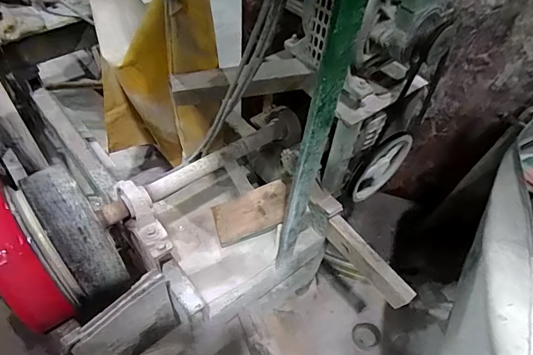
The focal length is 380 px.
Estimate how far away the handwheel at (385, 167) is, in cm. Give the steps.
Endpoints: (409, 132), (351, 200)
Real size ≈ 22.9 cm
Size in the image = √((409 − 351)² + (200 − 132)²) = 89 px
Depth = focal length × real size ÷ size in the image = 380 × 22.9 ÷ 89 = 97.8 cm
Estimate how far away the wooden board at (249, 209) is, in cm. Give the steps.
Endpoints: (215, 226), (287, 196)
Real size ≈ 20.5 cm
Size in the image = √((287 − 215)² + (226 − 196)²) = 78 px
Depth = focal length × real size ÷ size in the image = 380 × 20.5 ÷ 78 = 99.9 cm
